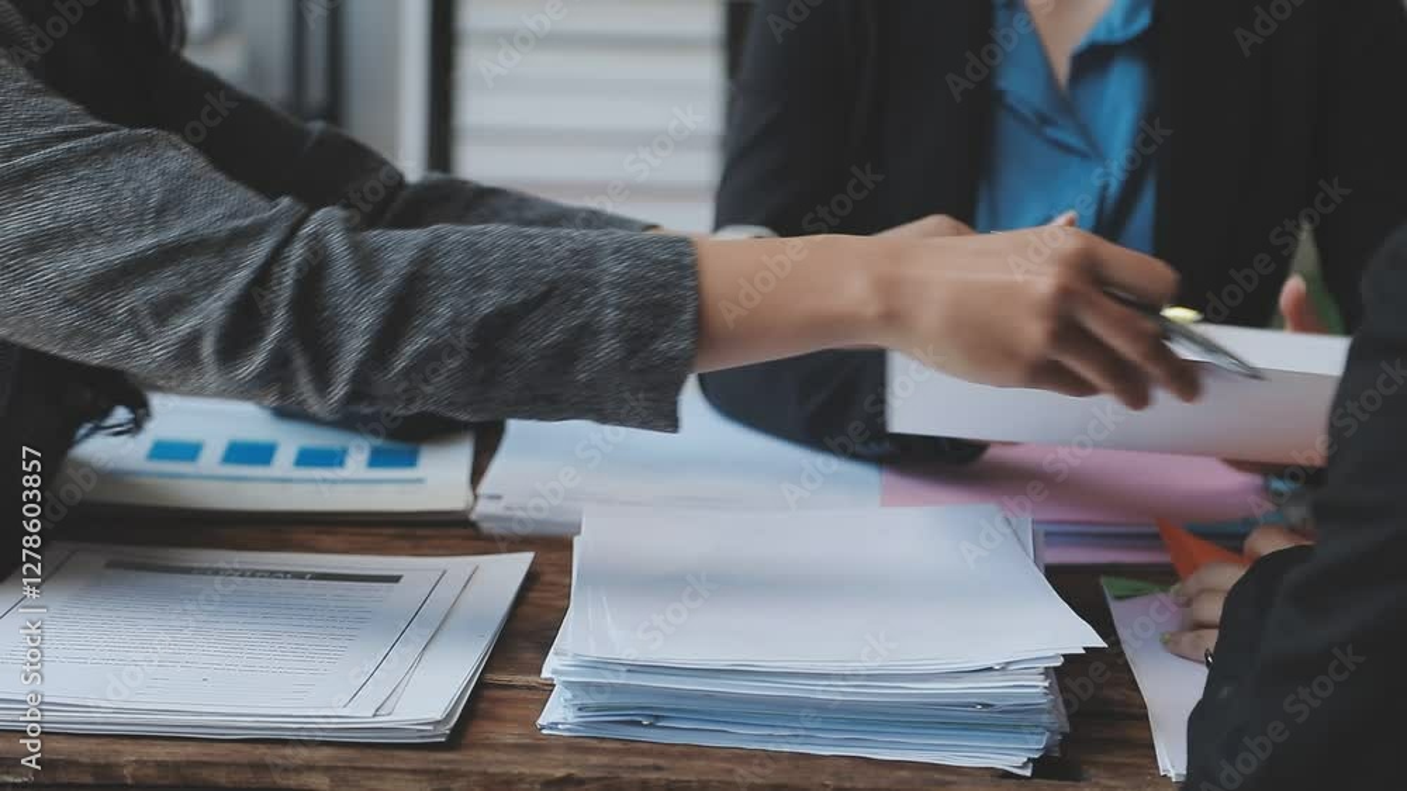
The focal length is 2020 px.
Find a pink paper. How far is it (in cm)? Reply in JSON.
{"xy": [1086, 484], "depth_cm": 105.2}
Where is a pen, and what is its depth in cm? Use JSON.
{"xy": [1176, 321], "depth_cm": 85.1}
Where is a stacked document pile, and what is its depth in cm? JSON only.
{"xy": [813, 636], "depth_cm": 80.5}
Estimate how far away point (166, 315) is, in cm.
78.1
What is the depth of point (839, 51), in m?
1.277
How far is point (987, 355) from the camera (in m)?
0.773
